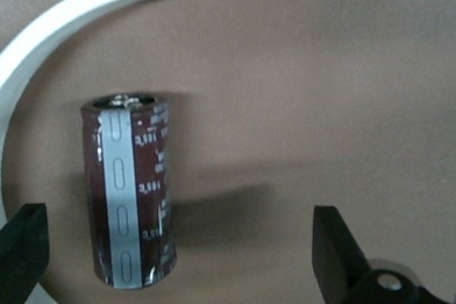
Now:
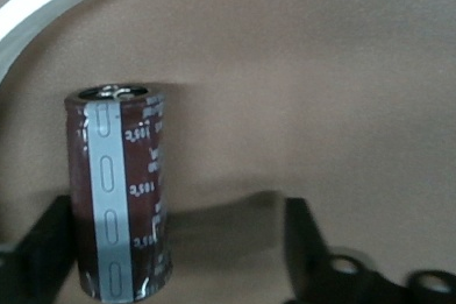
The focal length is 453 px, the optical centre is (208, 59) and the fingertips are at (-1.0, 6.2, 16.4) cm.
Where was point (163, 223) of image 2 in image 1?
[169, 216]
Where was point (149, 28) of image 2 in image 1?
[155, 43]
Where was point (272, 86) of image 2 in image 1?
[267, 94]
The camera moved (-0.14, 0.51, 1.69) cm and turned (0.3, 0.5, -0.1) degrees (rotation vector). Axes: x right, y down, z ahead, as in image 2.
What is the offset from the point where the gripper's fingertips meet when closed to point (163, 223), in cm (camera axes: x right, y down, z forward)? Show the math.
In image 1: (169, 216)
Lens distortion: small
Without the rotation = (169, 216) rotated by (-0.3, -0.5, 0.1) degrees = (165, 219)
Parallax in y = 219 − 223 = -4 px, too small to triangulate
Estimated depth ≈ 13.9 cm
Right of the camera = (x − centre x) × depth ÷ focal length = (163 − 208) × 13.9 ÷ 453 = -1.4 cm
Down from the camera = (y − centre y) × depth ÷ focal length = (223 − 59) × 13.9 ÷ 453 = 5.0 cm
Offset = (right, down, depth) − fingertips = (-1.4, 5.0, 13.9) − (-1.0, 6.2, 16.4) = (-0.4, -1.2, -2.5) cm
Between the fingers? maybe
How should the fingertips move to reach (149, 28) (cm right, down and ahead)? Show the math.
In image 1: (155, 43)
Lens distortion: small
Without the rotation = (155, 43) rotated by (-0.3, -0.5, 0.1) degrees = (151, 45)
Parallax in y = 45 − 28 = 17 px
Pixels from centre = 45 − 59 = -14 px
Depth = (focal length × move down − pixels from centre × move ahead) ÷ parallax = (453 × 0.51 − (-14) × 1.69) ÷ 17 = (231.03 − (-23.66)) ÷ 17 = 254.69 ÷ 17 = 15.0 cm
Right of the camera = (x − centre x) × depth ÷ focal length = (149 − 208) × 15.0 ÷ 453 = -2.0 cm
Down from the camera = (y − centre y) × depth ÷ focal length = (28 − 59) × 15.0 ÷ 453 = -1.0 cm
Offset = (right, down, depth) − fingertips = (-2.0, -1.0, 15.0) − (-1.0, 6.2, 16.4) = (-1.0, -7.2, -1.4) cm
Between the fingers? no
